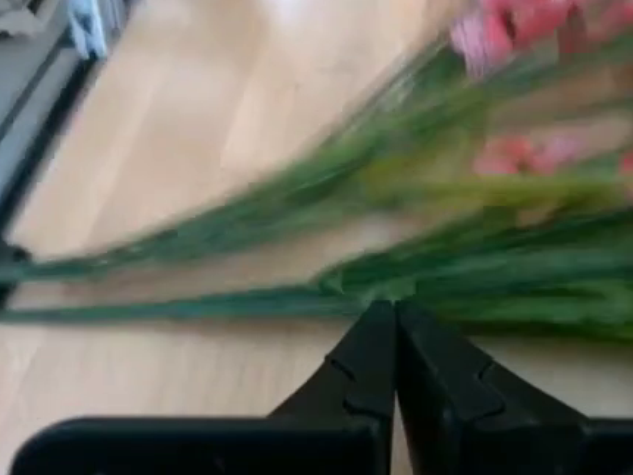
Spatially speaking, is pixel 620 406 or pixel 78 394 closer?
pixel 620 406

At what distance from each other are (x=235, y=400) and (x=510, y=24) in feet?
0.397

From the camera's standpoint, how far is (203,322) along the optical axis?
14.6 cm

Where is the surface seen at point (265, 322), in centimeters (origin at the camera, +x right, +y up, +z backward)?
(-1.5, -2.5, -13.9)

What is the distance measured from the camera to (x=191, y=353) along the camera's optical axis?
0.466 ft

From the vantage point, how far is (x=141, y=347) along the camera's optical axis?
14.9 centimetres

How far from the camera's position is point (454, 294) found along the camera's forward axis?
0.116 metres

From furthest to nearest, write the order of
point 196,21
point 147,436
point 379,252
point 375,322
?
point 196,21
point 379,252
point 375,322
point 147,436

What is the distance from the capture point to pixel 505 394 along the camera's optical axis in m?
0.062

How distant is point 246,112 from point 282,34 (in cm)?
4.2

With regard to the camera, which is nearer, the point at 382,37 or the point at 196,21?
the point at 382,37

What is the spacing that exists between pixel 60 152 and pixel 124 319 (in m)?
0.097

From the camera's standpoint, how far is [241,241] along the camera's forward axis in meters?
0.154

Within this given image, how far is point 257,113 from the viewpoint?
0.594 feet

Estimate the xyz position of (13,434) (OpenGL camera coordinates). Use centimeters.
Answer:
(-9.2, -6.0, -14.9)

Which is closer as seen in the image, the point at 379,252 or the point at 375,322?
the point at 375,322

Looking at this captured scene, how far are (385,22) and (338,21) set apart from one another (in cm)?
2.0

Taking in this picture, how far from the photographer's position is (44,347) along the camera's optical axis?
162mm

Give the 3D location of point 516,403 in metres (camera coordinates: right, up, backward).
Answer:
(0.026, -0.021, -0.060)

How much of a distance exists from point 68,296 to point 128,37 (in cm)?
13.9

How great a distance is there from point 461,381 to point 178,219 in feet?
0.399

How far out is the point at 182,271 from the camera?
160mm

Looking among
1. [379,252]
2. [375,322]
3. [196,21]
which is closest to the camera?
[375,322]
